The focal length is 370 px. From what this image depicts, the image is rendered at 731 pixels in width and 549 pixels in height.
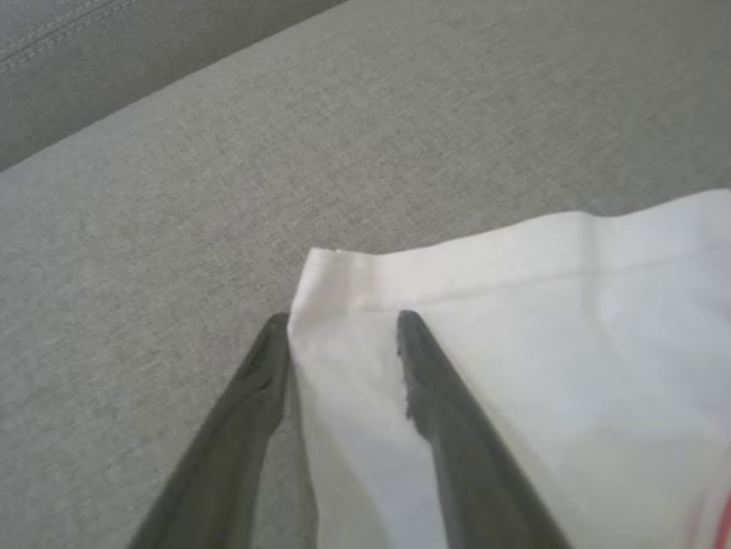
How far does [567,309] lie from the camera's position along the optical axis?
0.102 metres

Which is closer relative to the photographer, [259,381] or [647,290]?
[259,381]

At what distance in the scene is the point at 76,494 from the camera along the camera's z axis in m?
0.090

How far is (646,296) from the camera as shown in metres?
0.103

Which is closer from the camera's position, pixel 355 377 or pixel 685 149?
pixel 355 377

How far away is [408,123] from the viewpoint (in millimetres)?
134

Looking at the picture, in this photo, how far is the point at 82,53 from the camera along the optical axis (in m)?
0.220

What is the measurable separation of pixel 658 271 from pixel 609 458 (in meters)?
0.053

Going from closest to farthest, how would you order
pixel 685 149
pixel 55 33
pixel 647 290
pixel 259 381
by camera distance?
pixel 259 381 → pixel 647 290 → pixel 685 149 → pixel 55 33

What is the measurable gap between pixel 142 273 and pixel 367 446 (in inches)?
3.42

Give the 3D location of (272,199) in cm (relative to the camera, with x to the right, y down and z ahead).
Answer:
(-3.1, -2.5, 12.3)

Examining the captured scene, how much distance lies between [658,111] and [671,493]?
0.400 ft

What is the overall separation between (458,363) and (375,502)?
4.0 cm

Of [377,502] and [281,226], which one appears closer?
[377,502]

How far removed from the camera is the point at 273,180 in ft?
0.413

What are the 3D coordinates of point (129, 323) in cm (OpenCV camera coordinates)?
(-7.2, 1.5, 10.8)

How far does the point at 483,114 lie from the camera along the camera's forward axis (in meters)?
0.134

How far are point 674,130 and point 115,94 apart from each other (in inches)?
11.83

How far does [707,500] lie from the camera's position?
0.084 metres

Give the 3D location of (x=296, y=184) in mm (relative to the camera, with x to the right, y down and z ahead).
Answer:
(-23, -30, 125)

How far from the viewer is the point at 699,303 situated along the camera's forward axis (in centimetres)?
10.0

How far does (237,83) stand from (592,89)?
134 mm

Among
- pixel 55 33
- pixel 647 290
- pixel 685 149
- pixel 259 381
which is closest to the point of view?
pixel 259 381
